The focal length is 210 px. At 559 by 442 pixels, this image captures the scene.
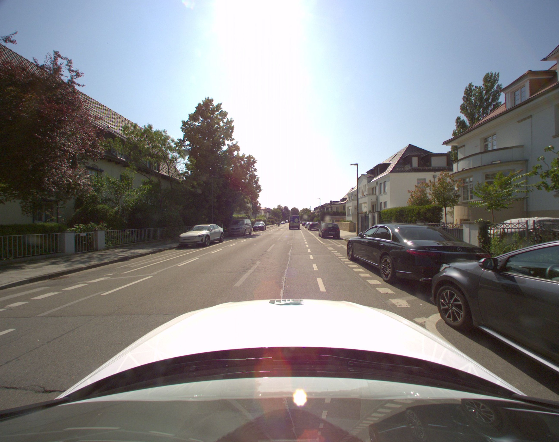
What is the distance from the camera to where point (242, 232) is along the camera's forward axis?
23.3m

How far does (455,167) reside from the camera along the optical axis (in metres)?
16.5

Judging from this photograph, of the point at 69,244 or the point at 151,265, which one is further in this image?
the point at 69,244

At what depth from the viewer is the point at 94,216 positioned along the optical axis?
44.3ft

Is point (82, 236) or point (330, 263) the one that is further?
point (82, 236)

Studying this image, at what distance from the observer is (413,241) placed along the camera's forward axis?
4.77m

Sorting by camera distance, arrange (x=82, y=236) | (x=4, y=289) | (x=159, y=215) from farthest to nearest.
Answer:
(x=159, y=215) > (x=82, y=236) > (x=4, y=289)

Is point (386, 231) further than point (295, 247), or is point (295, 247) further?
point (295, 247)

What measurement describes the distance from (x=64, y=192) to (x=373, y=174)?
40.9m

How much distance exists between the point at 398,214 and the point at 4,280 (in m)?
18.6

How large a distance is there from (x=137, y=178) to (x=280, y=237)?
1670 centimetres

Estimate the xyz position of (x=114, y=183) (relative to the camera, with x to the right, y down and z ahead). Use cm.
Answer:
(-1295, -274, 1602)

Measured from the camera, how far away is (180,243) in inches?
527

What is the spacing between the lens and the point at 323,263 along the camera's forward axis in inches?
293

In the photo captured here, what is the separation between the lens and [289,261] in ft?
25.5

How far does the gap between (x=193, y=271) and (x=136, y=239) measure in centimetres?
1073

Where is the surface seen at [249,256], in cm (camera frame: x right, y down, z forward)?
(-147, 158, 907)

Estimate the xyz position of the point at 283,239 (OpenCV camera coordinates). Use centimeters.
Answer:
(0, 162, 1746)

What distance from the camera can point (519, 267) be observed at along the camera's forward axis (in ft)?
8.11

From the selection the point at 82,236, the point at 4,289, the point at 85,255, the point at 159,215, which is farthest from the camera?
the point at 159,215

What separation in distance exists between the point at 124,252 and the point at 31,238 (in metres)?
3.24

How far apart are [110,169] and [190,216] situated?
7.88 meters

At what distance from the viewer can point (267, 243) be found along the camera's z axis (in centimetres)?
1424
